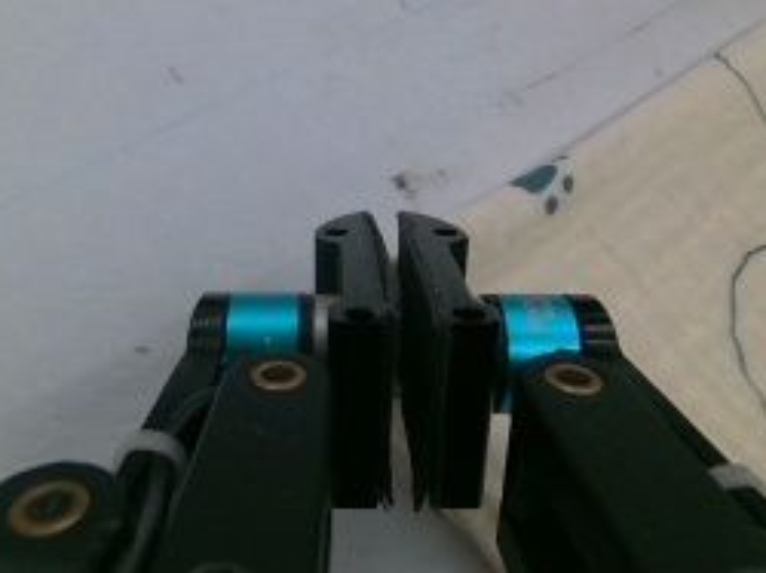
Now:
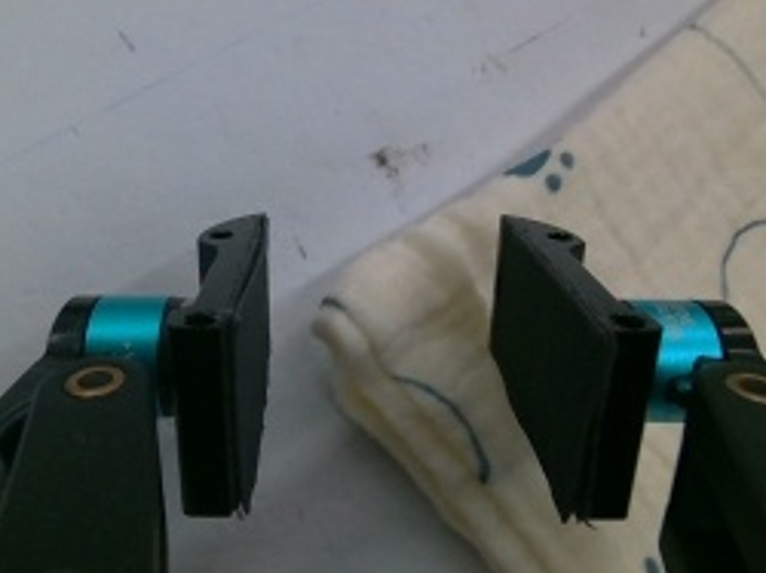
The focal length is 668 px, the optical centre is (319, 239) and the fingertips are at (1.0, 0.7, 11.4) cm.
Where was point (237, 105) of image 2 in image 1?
[271, 132]
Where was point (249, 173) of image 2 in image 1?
[280, 191]
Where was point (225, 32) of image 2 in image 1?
[263, 68]
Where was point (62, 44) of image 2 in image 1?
[119, 77]
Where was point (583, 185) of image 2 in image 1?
[581, 207]
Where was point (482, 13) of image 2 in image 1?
[502, 54]
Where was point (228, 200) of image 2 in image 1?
[259, 215]
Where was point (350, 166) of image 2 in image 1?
[373, 188]
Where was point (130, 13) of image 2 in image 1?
[179, 52]
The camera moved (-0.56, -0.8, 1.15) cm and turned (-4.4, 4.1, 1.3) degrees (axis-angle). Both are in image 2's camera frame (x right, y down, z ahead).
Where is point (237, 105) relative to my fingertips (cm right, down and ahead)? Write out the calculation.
Same point in image 1: (271, 132)
Lens distortion: small
With the camera's turn undone = (271, 132) rotated by (4.4, -4.1, -1.3) degrees = (218, 79)
Shift in y = 79 - 105 = -26 px
Pixels from centre = 79 - 239 = -160 px
Depth = (focal length * move down - pixels from centre * move ahead) / shift = (668 * (-0.8) - (-160) * 1.15) / (-26) = (-534.4 - (-184)) / (-26) = -350.4 / (-26) = 13.5 cm
Right of the camera = (x - centre x) * depth / focal length = (237 - 319) * 13.5 / 668 = -1.7 cm
Down from the camera = (y - centre y) * depth / focal length = (105 - 239) * 13.5 / 668 = -2.7 cm
From the fingertips = (right, down, depth) - fingertips = (-1.7, -2.7, 13.5) - (1.0, 0.7, 11.4) = (-2.7, -3.4, 2.1) cm
Is that point where the fingertips would close? no
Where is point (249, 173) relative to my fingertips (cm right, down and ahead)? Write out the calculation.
Same point in image 1: (280, 191)
Lens distortion: small
With the camera's turn undone = (280, 191) rotated by (4.4, -4.1, -1.3) degrees = (230, 140)
Shift in y = 140 - 173 = -33 px
Pixels from centre = 140 - 239 = -99 px
Depth = (focal length * move down - pixels from centre * move ahead) / shift = (668 * (-0.8) - (-99) * 1.15) / (-33) = (-534.4 - (-113.85)) / (-33) = -420.55 / (-33) = 12.7 cm
Right of the camera = (x - centre x) * depth / focal length = (249 - 319) * 12.7 / 668 = -1.3 cm
Down from the camera = (y - centre y) * depth / focal length = (173 - 239) * 12.7 / 668 = -1.3 cm
From the fingertips = (right, down, depth) - fingertips = (-1.3, -1.3, 12.7) - (1.0, 0.7, 11.4) = (-2.3, -2.0, 1.3) cm
Is that point where the fingertips would close? no
